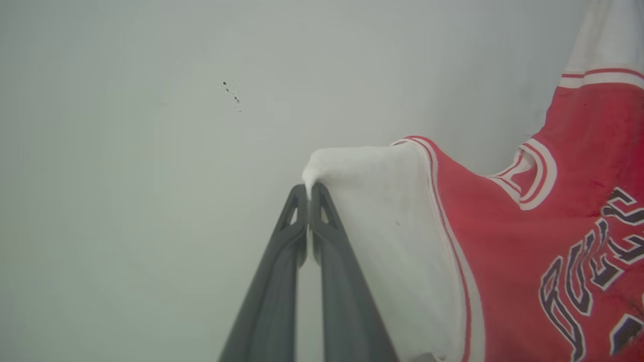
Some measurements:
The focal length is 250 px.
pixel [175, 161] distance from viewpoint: 38.3 cm.
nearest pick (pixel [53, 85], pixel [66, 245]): Pixel [53, 85].
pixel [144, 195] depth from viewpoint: 38.0 cm.
